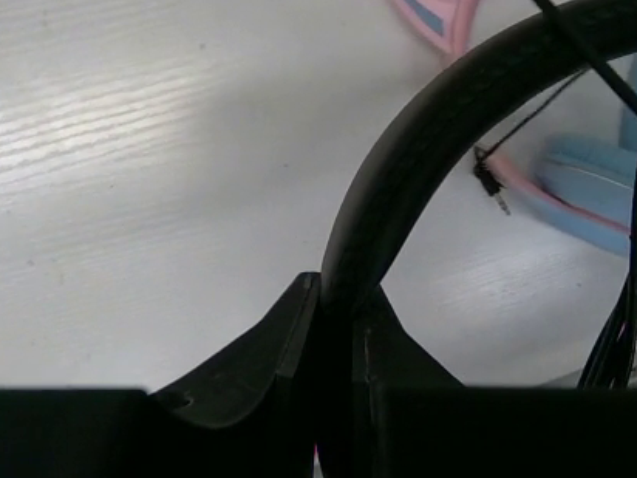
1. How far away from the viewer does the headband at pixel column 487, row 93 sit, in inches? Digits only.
4.1
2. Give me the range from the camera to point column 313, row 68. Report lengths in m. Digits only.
0.340
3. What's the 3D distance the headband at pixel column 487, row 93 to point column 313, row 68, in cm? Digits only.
24.7
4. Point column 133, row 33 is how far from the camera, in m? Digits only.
0.322
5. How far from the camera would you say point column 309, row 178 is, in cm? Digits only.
35.2
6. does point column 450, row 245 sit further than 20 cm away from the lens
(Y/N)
Y
